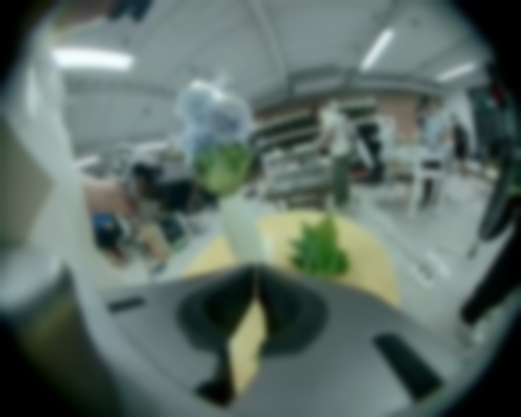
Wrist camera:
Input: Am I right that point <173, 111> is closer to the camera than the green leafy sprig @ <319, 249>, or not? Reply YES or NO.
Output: NO
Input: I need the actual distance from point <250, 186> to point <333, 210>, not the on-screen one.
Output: My estimate is 2.78 m.
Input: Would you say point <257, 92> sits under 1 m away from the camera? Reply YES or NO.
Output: NO
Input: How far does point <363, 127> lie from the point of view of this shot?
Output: Looks like 2.00 m.
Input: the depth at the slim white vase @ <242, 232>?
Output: About 0.21 m from the camera.
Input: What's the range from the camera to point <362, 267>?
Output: Estimated at 0.21 m.
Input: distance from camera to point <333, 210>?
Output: Its depth is about 1.73 m.
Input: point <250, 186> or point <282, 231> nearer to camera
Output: Looks like point <282, 231>.
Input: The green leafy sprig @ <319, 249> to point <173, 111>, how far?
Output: Around 3.80 m, point to point.
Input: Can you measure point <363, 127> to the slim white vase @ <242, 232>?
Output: My estimate is 3.48 m.
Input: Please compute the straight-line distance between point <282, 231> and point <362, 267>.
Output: It comes to 0.29 m.
